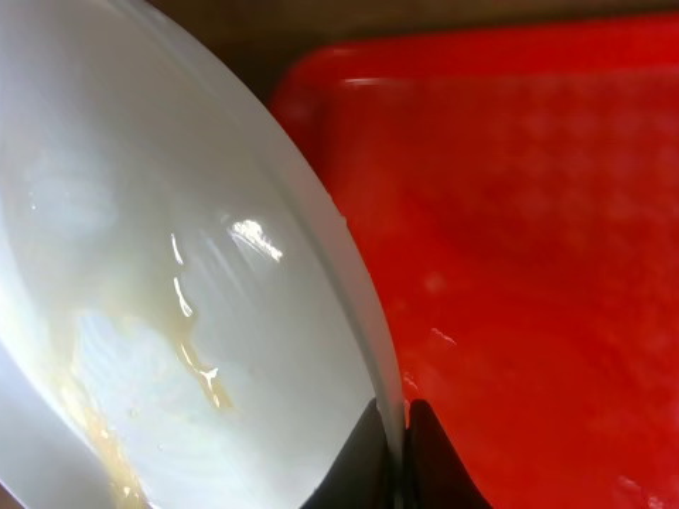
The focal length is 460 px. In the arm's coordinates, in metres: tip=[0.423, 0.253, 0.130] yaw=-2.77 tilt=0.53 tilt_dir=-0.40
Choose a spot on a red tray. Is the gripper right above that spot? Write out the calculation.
Red tray: at (586, 174)
Going straight down, the gripper lands at: (508, 310)
Gap right in the image ≈ 0.032 m
Gap up in the image ≈ 0.063 m
Image right, in the arm's axes = (cos(yaw), sin(yaw)) = (cos(-2.77), sin(-2.77)) = (-0.932, -0.363)
Image up, in the arm's axes = (-sin(yaw), cos(yaw)) = (0.363, -0.932)
Move = gap right × image right + gap up × image up = 0.032 × (-0.932, -0.363) + 0.063 × (0.363, -0.932) = (-0.007, -0.070) m
Target = tip + move = (0.423, 0.253) + (-0.007, -0.070) = (0.416, 0.183) m
Distance to move = √((-0.007)² + (-0.070)²) = 0.070 m
Lined up (within 0.02 m)? 0.070 ≥ 0.02, so no
